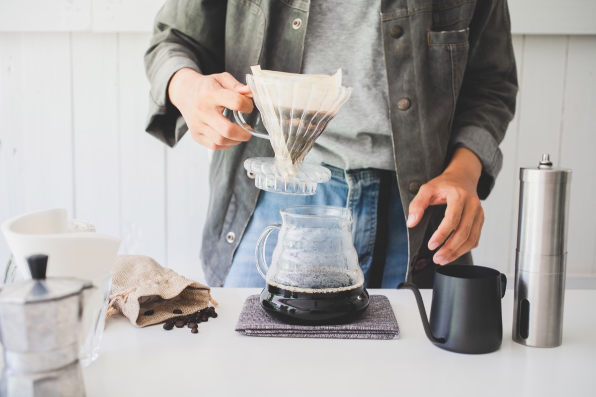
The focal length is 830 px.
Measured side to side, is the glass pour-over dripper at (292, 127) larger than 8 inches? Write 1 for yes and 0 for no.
0
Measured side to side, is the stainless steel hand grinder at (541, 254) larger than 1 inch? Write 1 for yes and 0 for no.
1
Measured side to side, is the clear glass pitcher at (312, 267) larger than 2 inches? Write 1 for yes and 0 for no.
1
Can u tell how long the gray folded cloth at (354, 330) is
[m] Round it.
Best guess, 0.16 meters.
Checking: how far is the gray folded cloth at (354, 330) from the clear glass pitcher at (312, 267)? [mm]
It's about 75 millimeters.
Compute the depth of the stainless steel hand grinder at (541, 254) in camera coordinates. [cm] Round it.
I'd estimate 79 centimeters.
